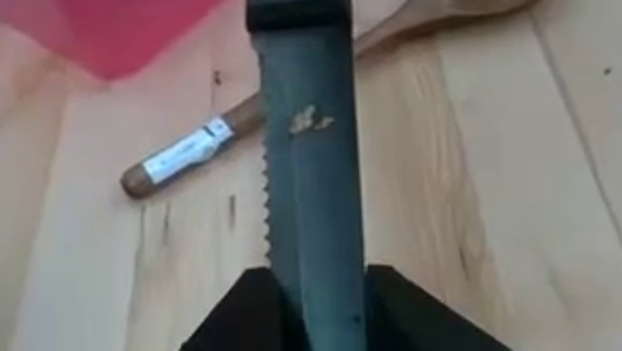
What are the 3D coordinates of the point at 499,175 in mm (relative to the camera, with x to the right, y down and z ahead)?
(72, 0, 264)

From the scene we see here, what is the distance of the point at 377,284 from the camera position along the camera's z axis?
9.9 cm

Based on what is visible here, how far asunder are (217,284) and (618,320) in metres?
0.14

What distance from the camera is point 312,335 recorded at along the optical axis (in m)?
0.10

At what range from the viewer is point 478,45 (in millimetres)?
311

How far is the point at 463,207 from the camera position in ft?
0.84

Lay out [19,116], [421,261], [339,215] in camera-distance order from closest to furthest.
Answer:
[339,215]
[421,261]
[19,116]

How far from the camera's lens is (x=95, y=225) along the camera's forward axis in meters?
0.27

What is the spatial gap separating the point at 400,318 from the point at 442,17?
24.9cm

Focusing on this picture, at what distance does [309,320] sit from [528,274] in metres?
0.15

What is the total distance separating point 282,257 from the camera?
108 mm

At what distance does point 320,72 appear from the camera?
0.12 metres

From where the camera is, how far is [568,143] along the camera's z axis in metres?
0.27

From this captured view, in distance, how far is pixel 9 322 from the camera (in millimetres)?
247

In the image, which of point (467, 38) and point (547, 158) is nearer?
point (547, 158)

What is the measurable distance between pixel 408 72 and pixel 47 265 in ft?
0.57

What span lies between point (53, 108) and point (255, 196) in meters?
0.12

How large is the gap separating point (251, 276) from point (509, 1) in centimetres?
24.6

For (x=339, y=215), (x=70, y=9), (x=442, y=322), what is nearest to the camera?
(x=442, y=322)

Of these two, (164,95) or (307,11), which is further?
(164,95)

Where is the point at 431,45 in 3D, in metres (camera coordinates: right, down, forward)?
(0.055, -0.060, 0.315)

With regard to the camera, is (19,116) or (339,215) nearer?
(339,215)

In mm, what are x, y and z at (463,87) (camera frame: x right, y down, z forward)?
(65, -38, 296)
